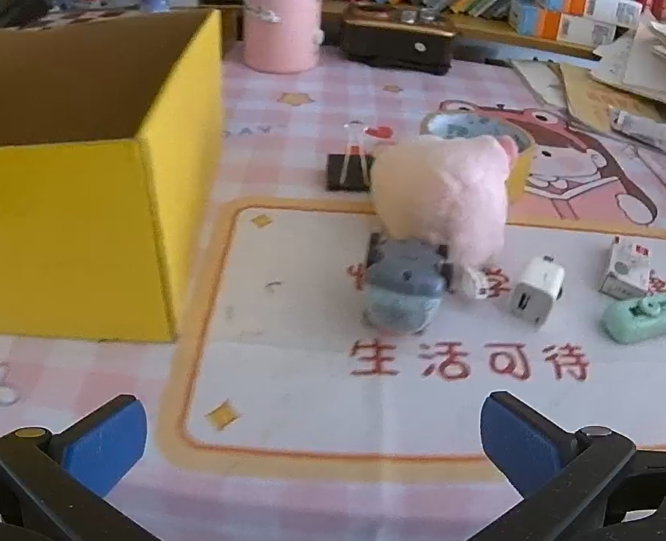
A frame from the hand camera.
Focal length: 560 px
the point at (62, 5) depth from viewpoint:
0.718 m
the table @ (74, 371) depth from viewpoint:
0.258 m
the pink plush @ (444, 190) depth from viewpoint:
0.290 m
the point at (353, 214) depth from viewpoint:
0.377 m
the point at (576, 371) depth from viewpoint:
0.280 m
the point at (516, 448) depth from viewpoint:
0.118 m
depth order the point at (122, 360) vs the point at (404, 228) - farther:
the point at (404, 228)
